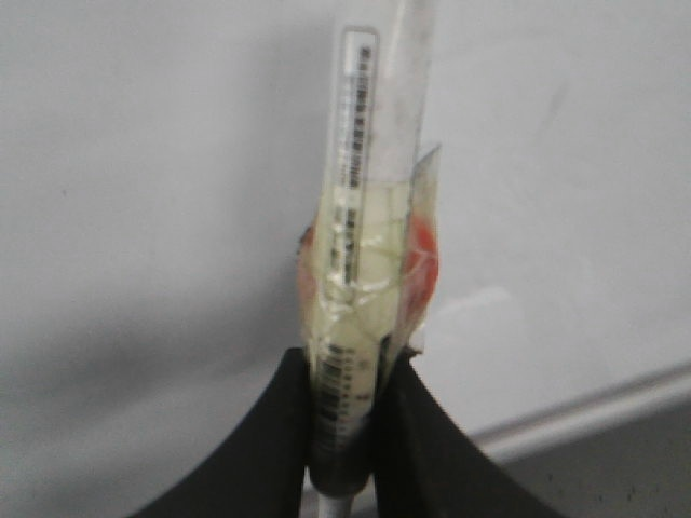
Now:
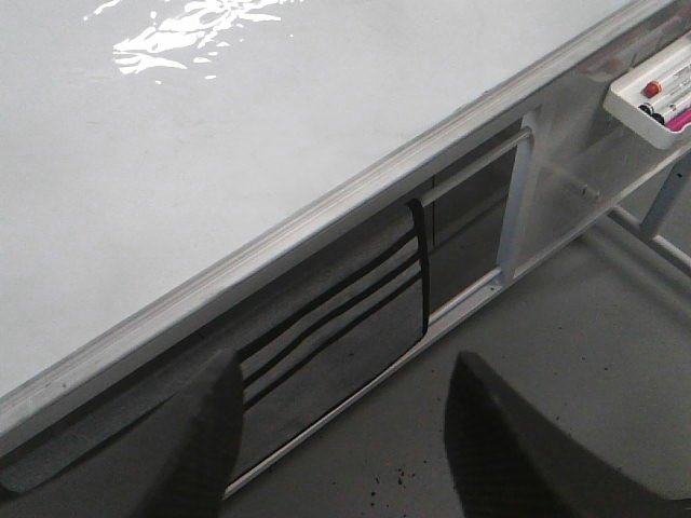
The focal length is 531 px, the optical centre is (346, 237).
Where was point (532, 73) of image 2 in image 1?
out of view
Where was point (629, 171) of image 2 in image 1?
out of view
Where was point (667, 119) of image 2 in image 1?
out of view
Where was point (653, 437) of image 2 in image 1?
out of view
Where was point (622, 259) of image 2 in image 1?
out of view
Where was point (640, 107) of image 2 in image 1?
out of view
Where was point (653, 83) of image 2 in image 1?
out of view
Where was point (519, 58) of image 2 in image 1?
out of view
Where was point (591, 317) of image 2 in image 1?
out of view
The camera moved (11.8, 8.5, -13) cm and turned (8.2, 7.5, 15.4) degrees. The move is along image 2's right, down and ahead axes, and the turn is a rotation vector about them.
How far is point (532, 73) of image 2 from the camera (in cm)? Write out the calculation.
Same point in image 1: out of view, so can't triangulate
Depth ≈ 38.4 cm
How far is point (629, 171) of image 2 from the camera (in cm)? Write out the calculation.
Same point in image 1: out of view, so can't triangulate
Depth ≈ 76.6 cm
